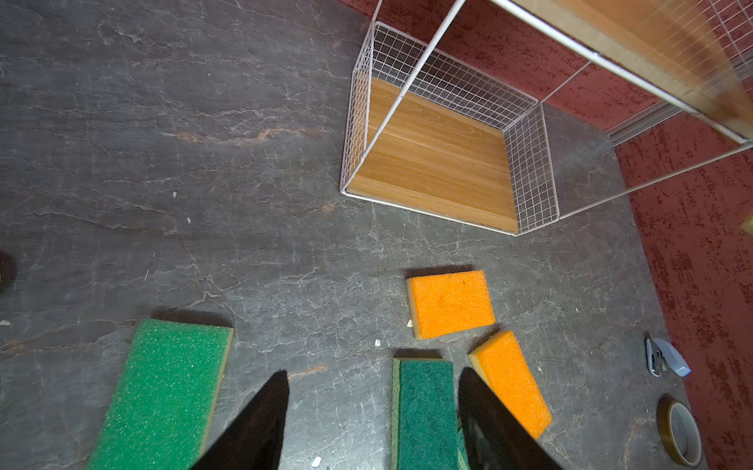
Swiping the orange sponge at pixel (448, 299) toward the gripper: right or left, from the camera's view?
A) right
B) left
B
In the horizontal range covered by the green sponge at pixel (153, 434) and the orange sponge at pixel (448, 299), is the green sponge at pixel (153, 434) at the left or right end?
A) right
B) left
B
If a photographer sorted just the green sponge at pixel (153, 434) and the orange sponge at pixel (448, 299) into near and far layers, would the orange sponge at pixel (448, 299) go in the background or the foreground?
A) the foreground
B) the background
B
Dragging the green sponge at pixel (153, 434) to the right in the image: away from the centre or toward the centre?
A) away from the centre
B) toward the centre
B
